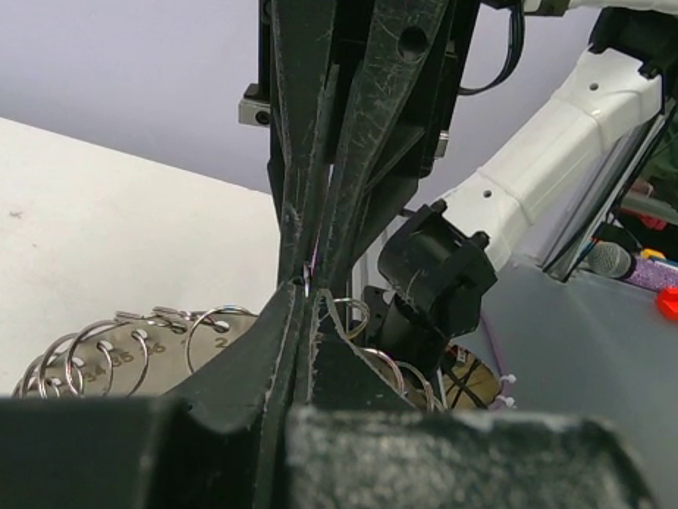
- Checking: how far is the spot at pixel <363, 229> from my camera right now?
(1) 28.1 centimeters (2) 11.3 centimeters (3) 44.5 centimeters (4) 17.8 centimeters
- 4
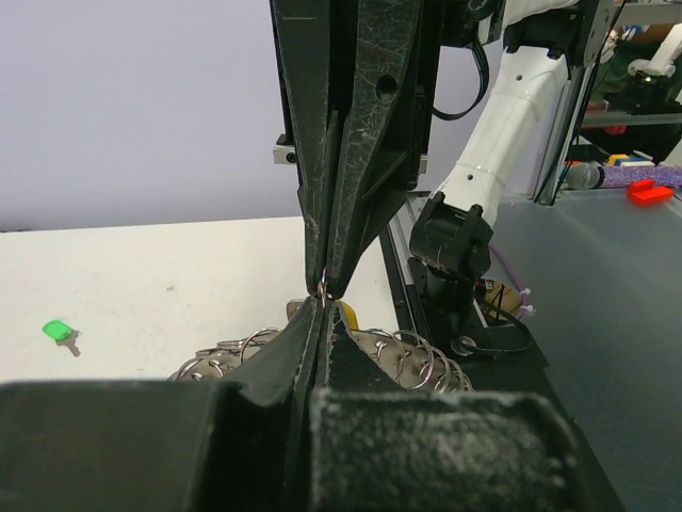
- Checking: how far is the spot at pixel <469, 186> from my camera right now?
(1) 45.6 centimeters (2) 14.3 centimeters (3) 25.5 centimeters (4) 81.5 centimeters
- 1
